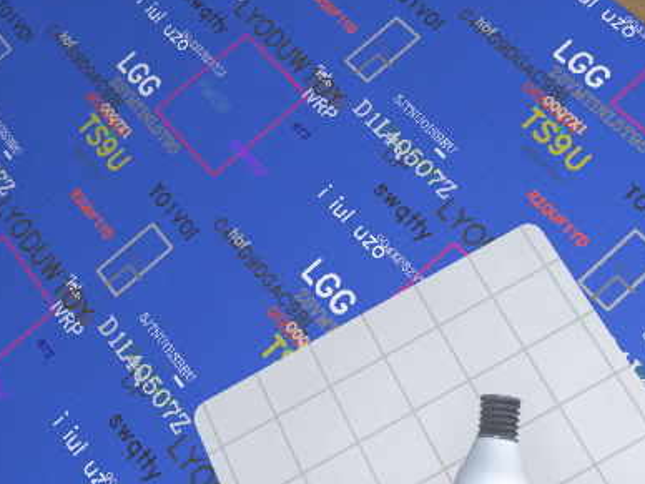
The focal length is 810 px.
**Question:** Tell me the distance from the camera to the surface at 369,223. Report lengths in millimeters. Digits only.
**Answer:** 573

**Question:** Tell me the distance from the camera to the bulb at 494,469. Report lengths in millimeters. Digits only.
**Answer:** 458

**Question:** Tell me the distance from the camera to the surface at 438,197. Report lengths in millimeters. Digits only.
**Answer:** 568

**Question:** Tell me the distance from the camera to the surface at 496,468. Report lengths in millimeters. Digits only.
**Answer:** 459

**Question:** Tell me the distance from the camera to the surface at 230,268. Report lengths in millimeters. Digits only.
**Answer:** 586

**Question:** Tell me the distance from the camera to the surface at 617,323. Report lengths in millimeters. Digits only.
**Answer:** 511

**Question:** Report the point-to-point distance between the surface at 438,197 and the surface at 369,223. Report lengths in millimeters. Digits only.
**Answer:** 52

